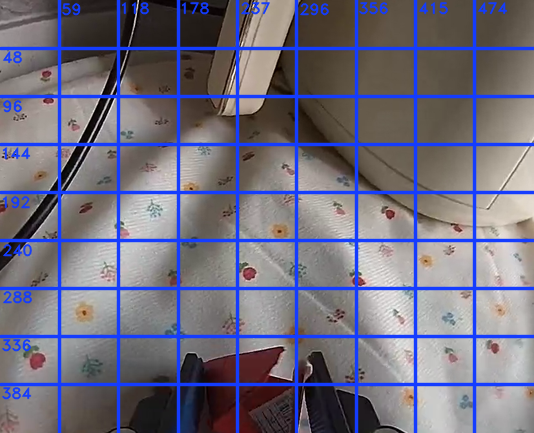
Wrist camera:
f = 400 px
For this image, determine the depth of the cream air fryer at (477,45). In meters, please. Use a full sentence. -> The distance from the camera to the cream air fryer at (477,45) comes out to 0.140 meters.
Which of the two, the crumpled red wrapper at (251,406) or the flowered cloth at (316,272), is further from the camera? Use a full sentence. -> Between the crumpled red wrapper at (251,406) and the flowered cloth at (316,272), the greater distance from the camera belongs to the flowered cloth.
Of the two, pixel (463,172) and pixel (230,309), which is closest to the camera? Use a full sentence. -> Comparing pixel (463,172) and pixel (230,309), the smaller distance from the camera belongs to pixel (230,309).
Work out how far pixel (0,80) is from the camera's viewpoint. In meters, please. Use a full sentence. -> From the lens, pixel (0,80) is about 0.218 meters away.
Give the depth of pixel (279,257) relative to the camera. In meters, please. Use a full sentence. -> In camera coordinates, pixel (279,257) has a depth of 0.164 meters.
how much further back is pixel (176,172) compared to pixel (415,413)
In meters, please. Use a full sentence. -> Measured from the camera, pixel (176,172) sits behind pixel (415,413) by 0.061 meters.
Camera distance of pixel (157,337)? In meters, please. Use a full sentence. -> The estimated depth of pixel (157,337) from the camera is 0.131 meters.
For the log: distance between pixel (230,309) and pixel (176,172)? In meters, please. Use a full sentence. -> Going straight from pixel (230,309) to pixel (176,172) covers 0.075 meters.
